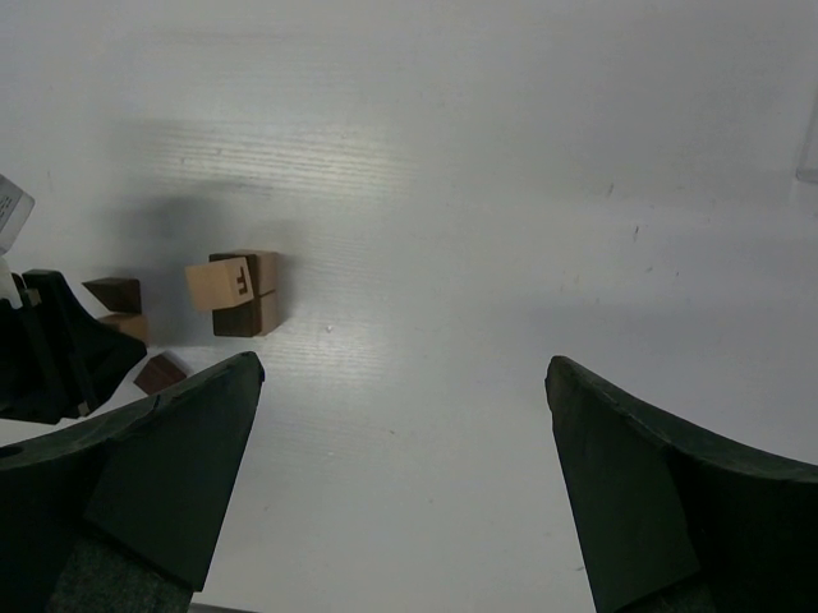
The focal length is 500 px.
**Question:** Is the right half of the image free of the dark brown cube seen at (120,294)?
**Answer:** yes

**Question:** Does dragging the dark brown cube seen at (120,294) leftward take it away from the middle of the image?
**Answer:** yes

